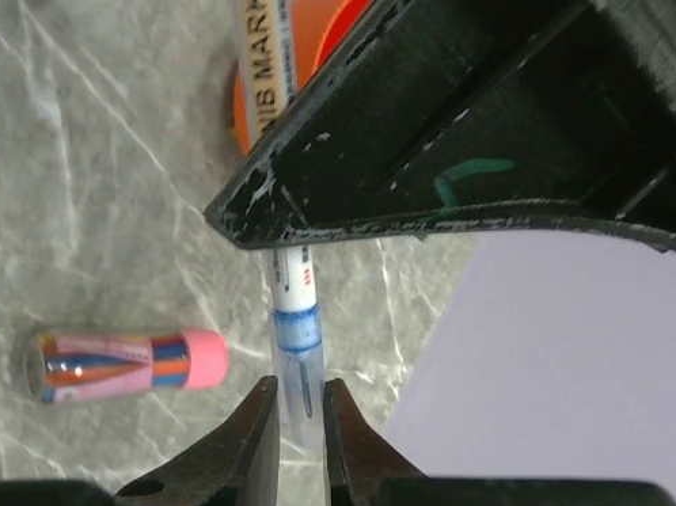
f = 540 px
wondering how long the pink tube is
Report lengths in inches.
It comes to about 5.0 in.
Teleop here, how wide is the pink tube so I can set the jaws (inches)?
Somewhere near 1.5 in.
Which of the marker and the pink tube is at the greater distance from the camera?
The pink tube is the more distant one.
